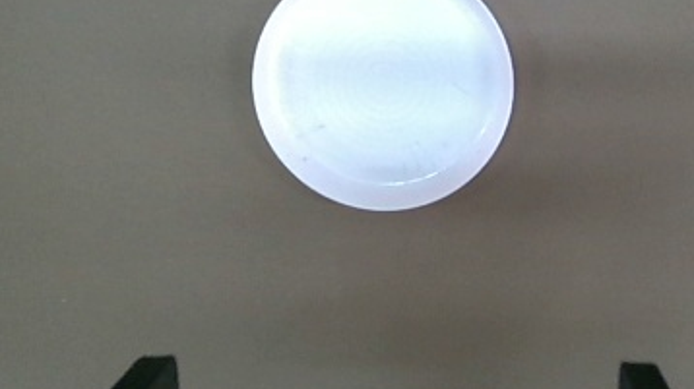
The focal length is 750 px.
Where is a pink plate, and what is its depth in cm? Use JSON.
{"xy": [386, 109], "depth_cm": 55.6}
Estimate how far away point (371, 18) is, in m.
0.541
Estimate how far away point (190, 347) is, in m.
0.601
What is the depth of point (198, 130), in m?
0.562
